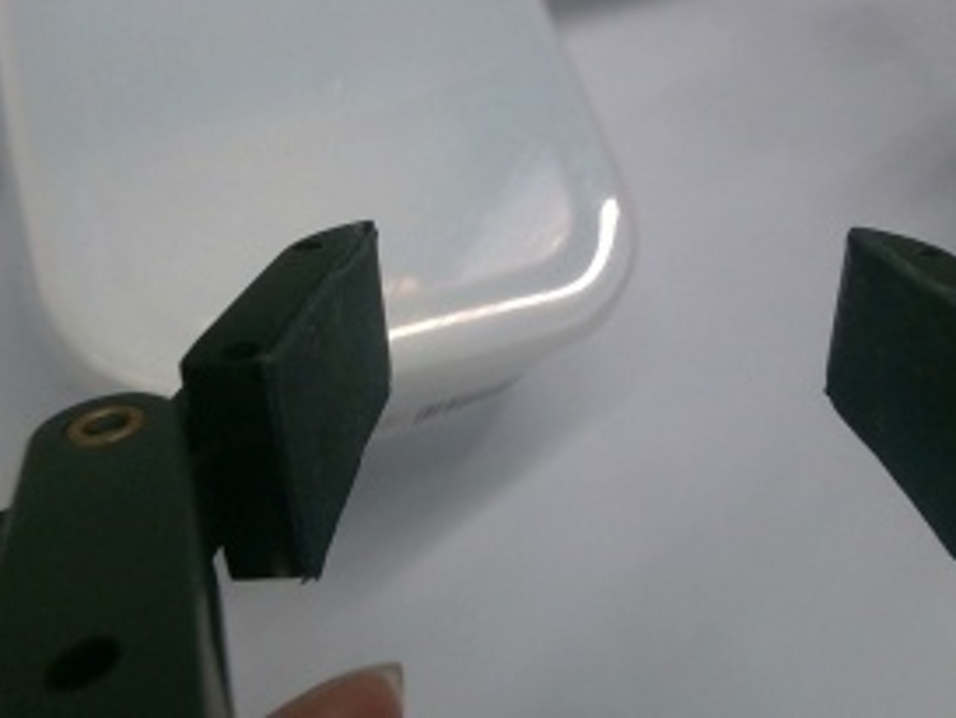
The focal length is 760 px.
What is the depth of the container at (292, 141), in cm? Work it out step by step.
Actual size ≈ 11.1 cm
Opposite edges: (1, 154), (607, 154)
Size in pixels = 607 - 1 = 606 px
Depth = focal length * actual size / size in pixels = 760 * 11.1 / 606 = 13.9 cm
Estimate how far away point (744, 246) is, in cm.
26.4
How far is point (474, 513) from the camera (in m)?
0.188
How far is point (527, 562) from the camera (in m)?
0.188
